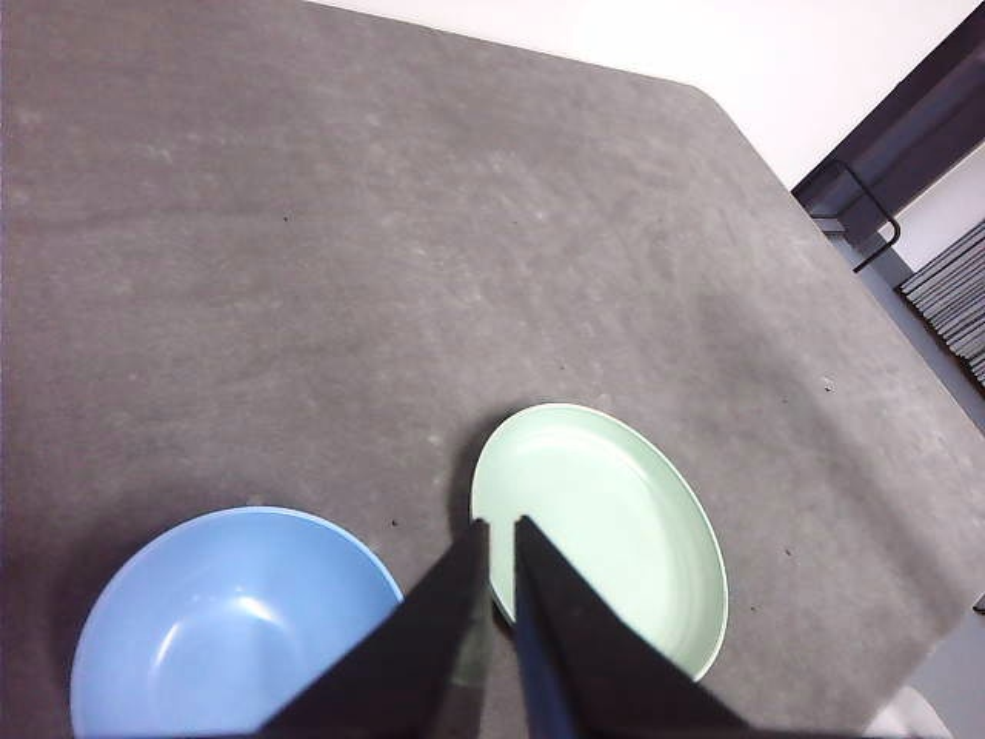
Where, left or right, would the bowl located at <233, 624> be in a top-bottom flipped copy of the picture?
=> left
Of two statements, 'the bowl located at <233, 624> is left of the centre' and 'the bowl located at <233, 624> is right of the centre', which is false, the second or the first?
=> the second
